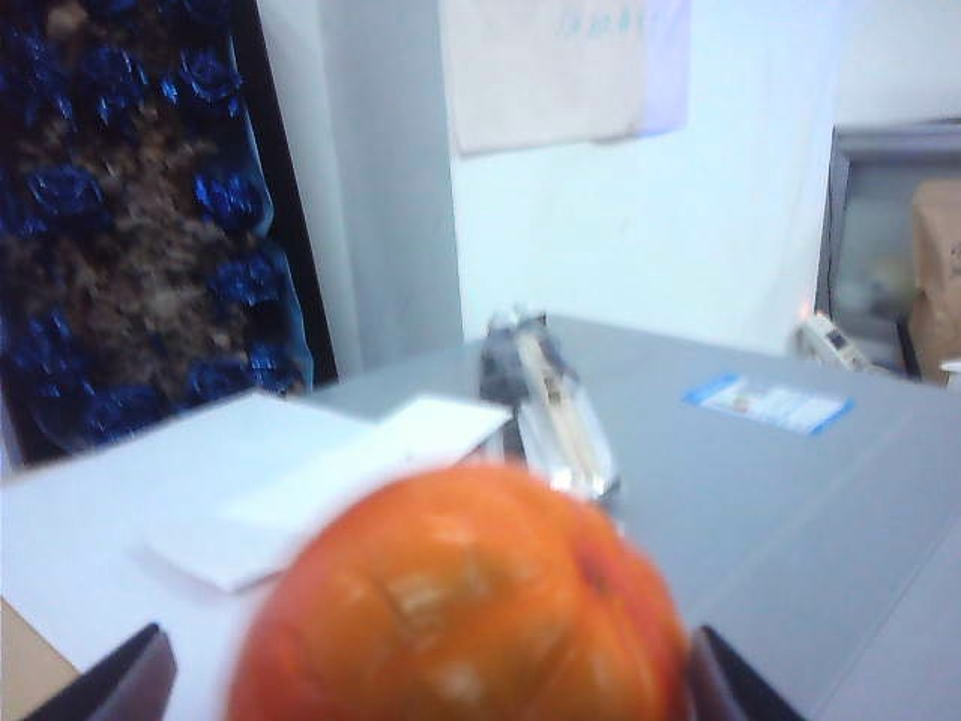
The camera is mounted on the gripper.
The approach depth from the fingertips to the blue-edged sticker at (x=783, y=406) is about 20.7 cm.
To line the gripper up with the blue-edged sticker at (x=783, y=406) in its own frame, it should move 14.3 cm to the right and 9.4 cm down.
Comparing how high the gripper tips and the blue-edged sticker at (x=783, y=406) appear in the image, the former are lower.
